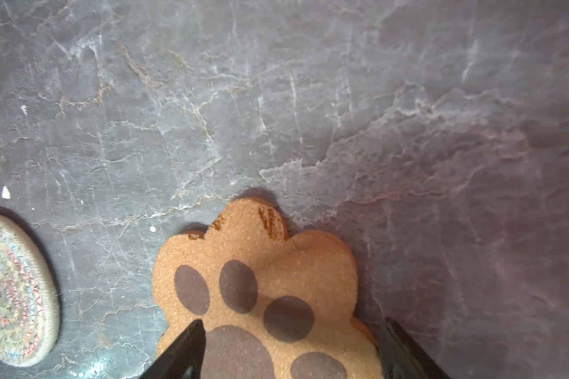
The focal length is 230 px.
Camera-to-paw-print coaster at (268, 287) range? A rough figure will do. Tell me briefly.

Close to 0.10 metres.

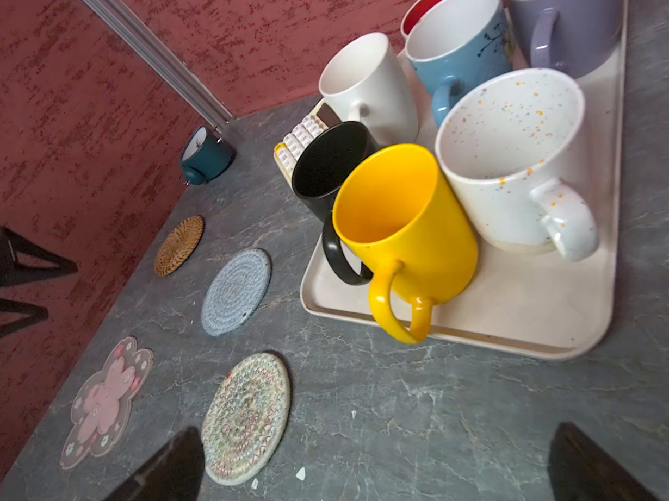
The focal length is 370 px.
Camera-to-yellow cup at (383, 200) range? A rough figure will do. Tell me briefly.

Close to 0.29 metres.

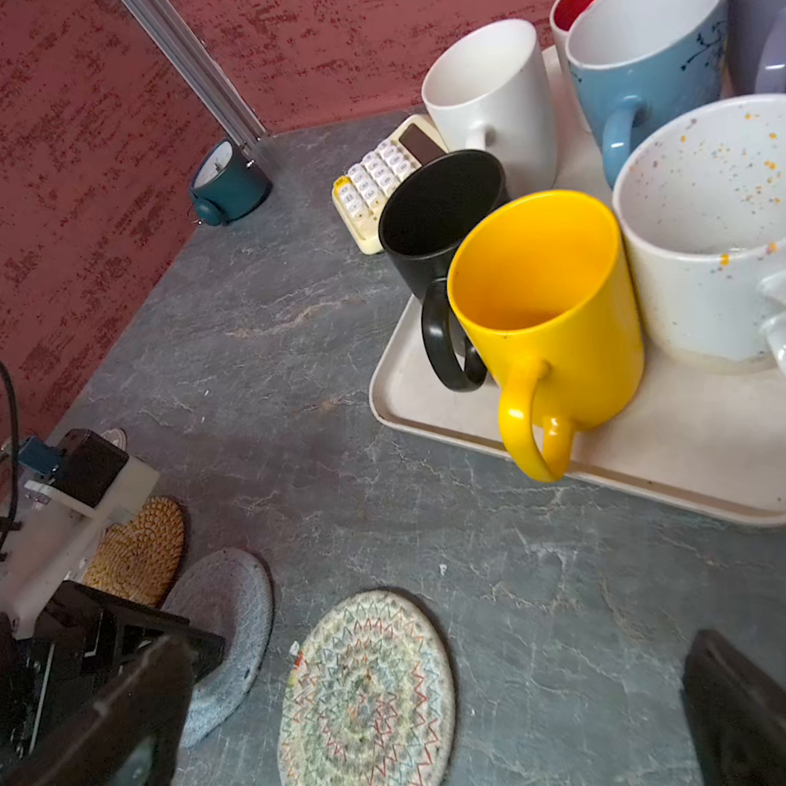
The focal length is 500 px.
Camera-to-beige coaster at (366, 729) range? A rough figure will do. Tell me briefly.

Close to 0.26 metres.

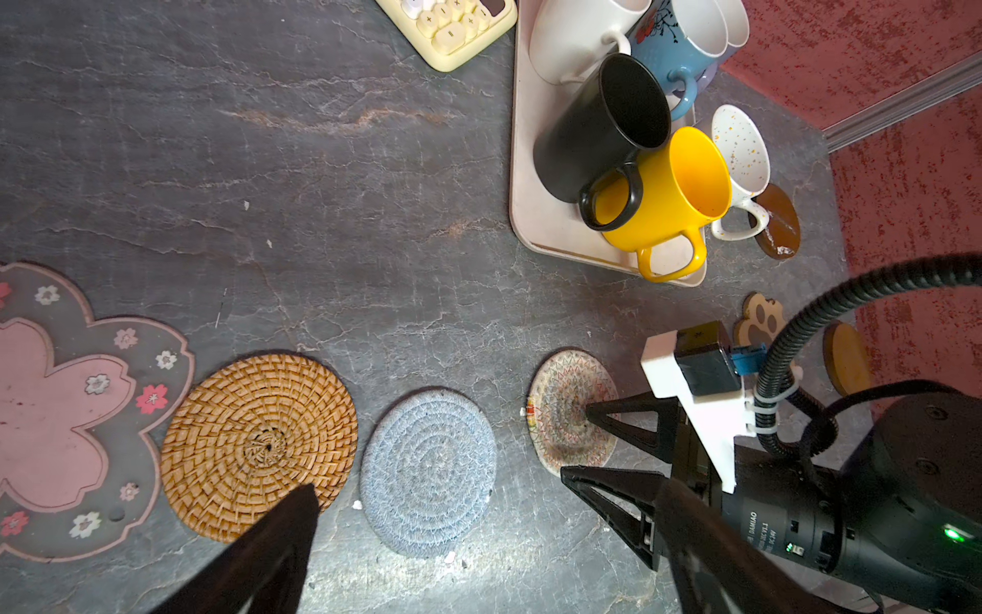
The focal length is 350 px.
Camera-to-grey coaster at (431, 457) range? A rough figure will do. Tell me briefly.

Close to 0.26 metres.

